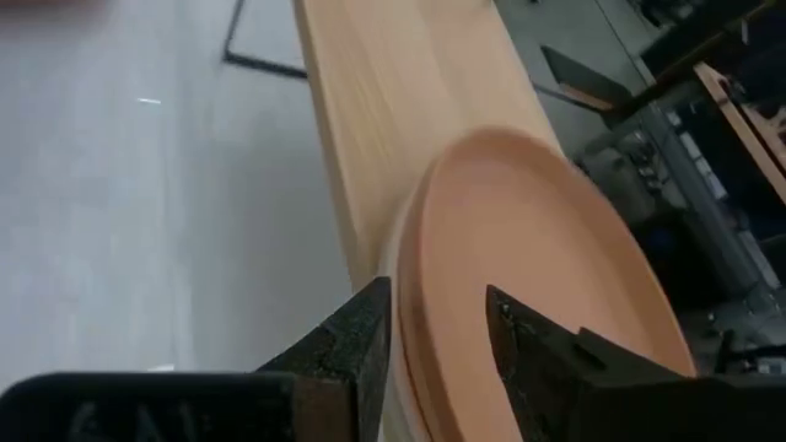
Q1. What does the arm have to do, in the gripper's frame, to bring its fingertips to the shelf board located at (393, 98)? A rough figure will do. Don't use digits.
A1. Left by zero inches; up by two inches; forward by four inches.

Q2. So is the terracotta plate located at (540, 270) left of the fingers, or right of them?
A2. Right.

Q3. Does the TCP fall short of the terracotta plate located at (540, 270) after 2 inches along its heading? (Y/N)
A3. Y.

